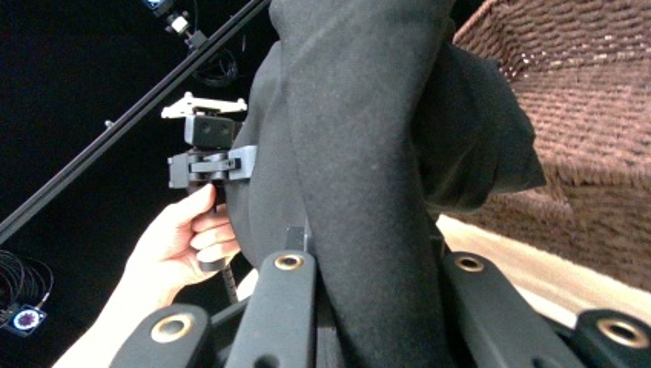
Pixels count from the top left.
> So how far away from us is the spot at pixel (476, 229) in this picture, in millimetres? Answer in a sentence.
Seen from the camera, the spot at pixel (476, 229) lies at a depth of 340 mm.
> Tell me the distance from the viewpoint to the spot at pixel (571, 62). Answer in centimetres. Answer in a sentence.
The spot at pixel (571, 62) lies at roughly 41.0 cm from the camera.
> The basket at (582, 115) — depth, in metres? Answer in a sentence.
The depth of the basket at (582, 115) is 0.347 m.
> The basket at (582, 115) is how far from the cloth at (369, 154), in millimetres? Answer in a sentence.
Between the cloth at (369, 154) and the basket at (582, 115), the distance is 392 mm.
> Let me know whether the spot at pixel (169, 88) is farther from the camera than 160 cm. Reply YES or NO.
NO
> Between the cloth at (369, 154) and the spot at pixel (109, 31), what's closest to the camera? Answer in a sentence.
Of the cloth at (369, 154) and the spot at pixel (109, 31), the camera is closer to the cloth at (369, 154).
